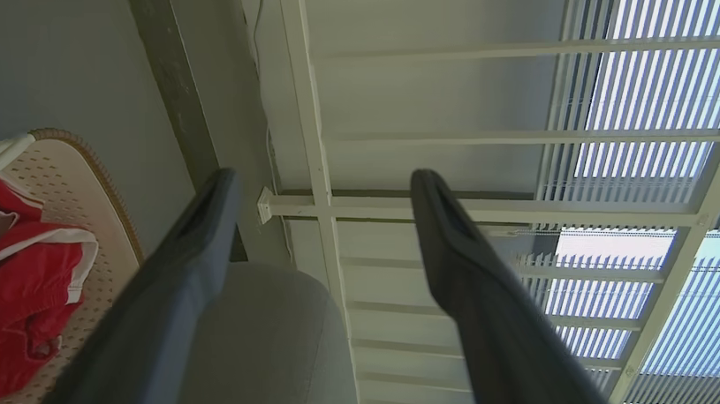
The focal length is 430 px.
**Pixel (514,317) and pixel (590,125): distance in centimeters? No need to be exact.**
100 centimetres

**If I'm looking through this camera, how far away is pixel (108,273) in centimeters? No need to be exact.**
51 centimetres

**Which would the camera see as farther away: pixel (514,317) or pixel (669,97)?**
Pixel (669,97)

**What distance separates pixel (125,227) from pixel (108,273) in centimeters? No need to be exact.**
8 centimetres

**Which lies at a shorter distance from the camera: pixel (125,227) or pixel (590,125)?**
Pixel (125,227)

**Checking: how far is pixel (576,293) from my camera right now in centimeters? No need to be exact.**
123 centimetres

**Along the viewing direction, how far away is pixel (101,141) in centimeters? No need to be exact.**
61 centimetres

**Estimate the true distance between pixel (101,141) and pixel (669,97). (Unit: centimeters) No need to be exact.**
105 centimetres

